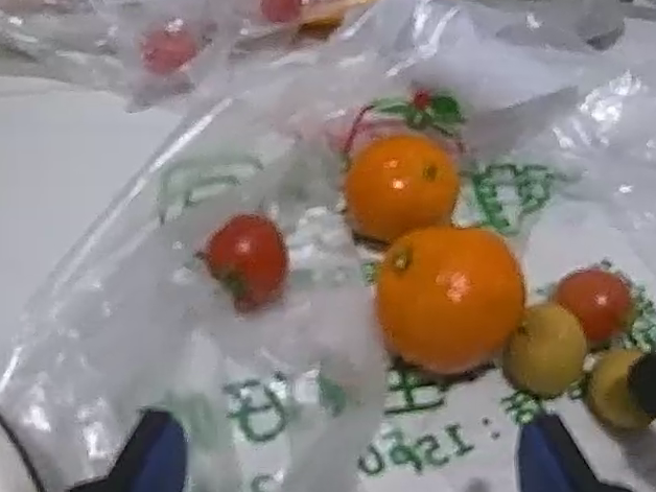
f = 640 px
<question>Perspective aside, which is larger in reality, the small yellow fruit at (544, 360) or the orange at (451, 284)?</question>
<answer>the orange</answer>
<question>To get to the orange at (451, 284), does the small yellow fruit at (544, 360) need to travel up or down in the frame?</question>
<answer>up</answer>
